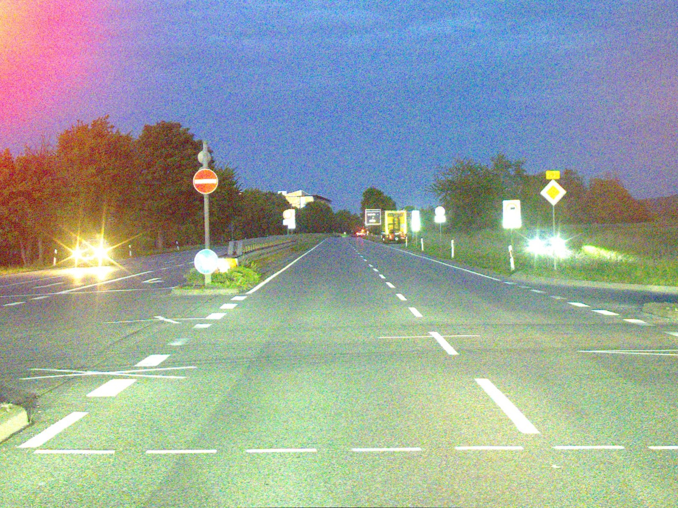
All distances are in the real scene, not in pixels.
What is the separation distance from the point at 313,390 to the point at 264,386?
655 mm

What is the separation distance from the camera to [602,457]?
9.68 metres

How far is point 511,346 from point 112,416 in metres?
8.57

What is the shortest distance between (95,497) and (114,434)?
2.57m

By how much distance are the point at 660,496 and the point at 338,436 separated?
9.98 feet

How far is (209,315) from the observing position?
84.6 ft

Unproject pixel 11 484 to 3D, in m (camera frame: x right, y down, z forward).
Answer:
(-1.96, 1.37, 8.71)

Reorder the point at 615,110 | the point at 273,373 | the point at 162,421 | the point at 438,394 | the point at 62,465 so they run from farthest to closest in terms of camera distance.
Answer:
1. the point at 615,110
2. the point at 273,373
3. the point at 438,394
4. the point at 162,421
5. the point at 62,465

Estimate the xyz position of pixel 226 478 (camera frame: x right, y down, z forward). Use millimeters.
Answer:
(-693, 1372, 8942)

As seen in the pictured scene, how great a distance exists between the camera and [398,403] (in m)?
12.8

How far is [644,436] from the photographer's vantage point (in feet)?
35.6

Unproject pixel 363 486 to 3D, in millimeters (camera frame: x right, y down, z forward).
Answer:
(147, 1377, 8660)

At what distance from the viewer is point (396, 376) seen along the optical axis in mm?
15358

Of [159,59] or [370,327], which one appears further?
[159,59]

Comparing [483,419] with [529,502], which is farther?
[483,419]

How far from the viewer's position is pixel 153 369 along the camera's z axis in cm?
1602

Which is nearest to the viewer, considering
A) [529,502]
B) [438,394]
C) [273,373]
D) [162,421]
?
[529,502]

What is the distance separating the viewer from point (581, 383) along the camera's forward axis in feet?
47.9

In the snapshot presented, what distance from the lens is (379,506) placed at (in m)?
8.04

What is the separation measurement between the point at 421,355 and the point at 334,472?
8873 mm

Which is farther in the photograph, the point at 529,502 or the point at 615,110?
the point at 615,110

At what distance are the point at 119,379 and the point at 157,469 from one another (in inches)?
227

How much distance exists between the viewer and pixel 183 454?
32.4 ft
